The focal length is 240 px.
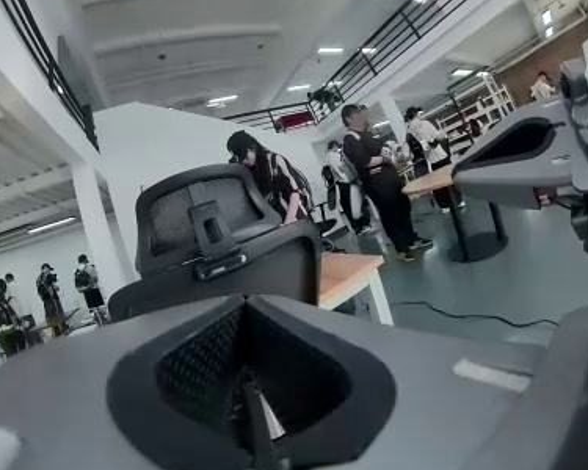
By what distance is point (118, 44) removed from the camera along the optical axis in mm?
3265

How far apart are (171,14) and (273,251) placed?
6.106 m

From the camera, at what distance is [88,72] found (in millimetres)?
2610

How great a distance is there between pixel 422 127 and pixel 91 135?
4692 mm

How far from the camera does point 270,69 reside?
6912 millimetres

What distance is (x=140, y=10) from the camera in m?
2.779

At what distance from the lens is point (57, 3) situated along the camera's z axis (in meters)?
1.127

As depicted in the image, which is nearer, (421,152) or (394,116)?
(421,152)

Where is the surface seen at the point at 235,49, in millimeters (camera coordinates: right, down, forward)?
(-1503, -5357, 5358)

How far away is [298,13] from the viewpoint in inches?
191.62

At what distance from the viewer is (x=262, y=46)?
570.7 cm

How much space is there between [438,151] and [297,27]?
5.853m

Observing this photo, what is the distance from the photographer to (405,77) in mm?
3877

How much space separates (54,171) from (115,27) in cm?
375.4

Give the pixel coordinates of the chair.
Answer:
(212, 242)

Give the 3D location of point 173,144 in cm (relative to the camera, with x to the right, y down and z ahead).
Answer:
(-187.2, -137.5, 317.9)

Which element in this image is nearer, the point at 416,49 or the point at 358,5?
the point at 416,49

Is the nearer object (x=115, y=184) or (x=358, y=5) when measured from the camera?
(x=115, y=184)
